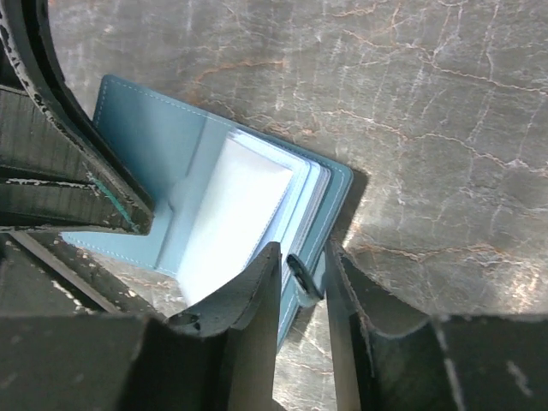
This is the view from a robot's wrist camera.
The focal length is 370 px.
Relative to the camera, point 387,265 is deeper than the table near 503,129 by 23 mm.
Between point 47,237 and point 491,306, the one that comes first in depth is point 491,306.
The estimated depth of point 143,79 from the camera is 265 mm.
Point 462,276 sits 157 mm from the camera.
